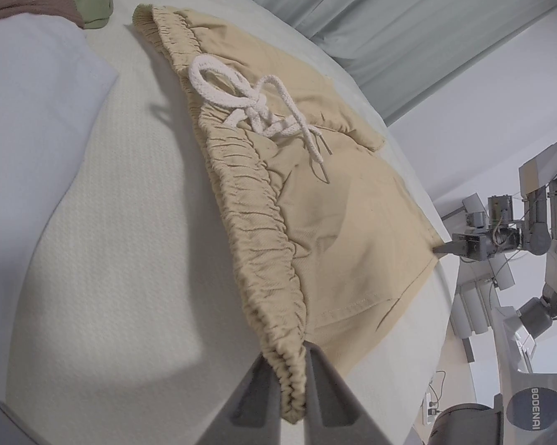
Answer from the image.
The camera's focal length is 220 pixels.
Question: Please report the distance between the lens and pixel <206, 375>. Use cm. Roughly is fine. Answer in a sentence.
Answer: It's roughly 7 cm from the lens.

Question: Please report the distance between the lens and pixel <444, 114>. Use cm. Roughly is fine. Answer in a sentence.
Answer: It's roughly 158 cm from the lens.

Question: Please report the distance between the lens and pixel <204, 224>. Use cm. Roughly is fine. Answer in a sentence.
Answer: It's roughly 11 cm from the lens.

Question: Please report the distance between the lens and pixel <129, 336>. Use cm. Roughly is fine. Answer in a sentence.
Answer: It's roughly 6 cm from the lens.

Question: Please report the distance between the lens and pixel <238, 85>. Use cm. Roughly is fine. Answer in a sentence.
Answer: It's roughly 13 cm from the lens.

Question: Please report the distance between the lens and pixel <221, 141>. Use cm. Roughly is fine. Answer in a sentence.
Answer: It's roughly 11 cm from the lens.

